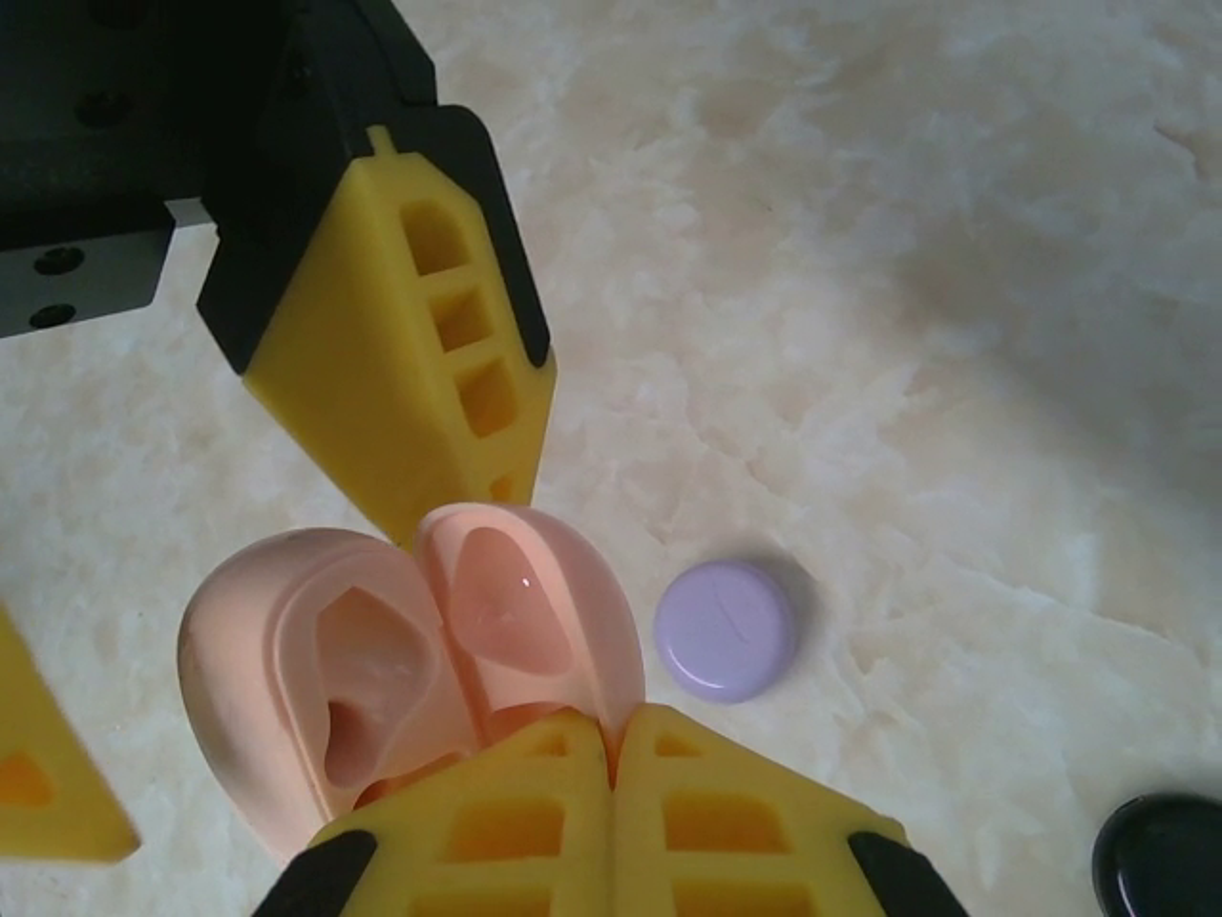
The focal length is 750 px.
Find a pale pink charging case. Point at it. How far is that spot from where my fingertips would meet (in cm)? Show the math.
Where the fingertips would meet: at (616, 750), depth ≈ 9.3 cm
Pale pink charging case: at (350, 663), depth ≈ 8.8 cm
Ahead = object depth - fingertip depth = 8.8 - 9.3 = -0.5 cm
Right of the fingertips ≈ -3.1 cm
Down from the fingertips ≈ -1.2 cm
Straight-line distance = sqrt(ahead^2 + right^2 + down^2) = sqrt((-0.5)^2 + (-3.1)^2 + (-1.2)^2) = 3.4 cm
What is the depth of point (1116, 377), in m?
0.256
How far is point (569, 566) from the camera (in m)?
0.086
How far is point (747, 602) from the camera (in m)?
0.256
